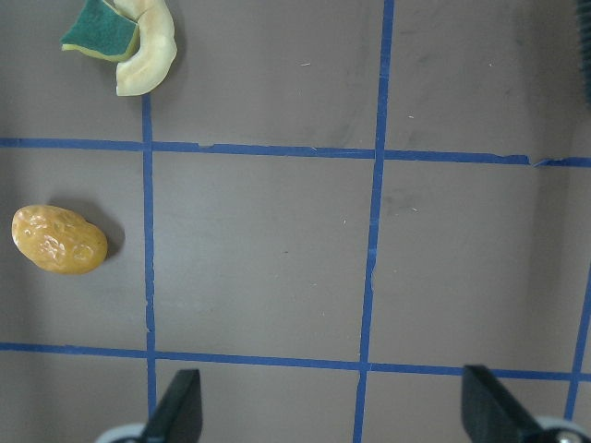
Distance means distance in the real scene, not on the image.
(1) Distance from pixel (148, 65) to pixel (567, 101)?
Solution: 42 centimeters
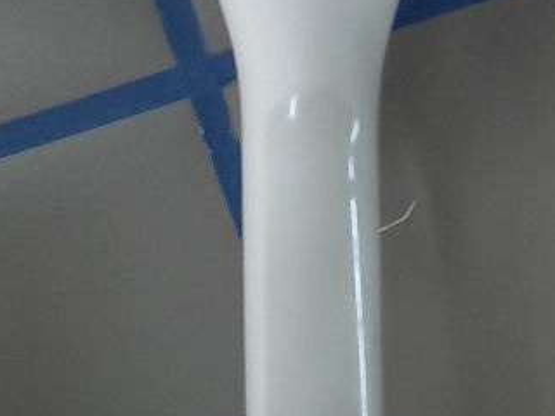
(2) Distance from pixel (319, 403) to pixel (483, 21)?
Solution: 14 centimeters
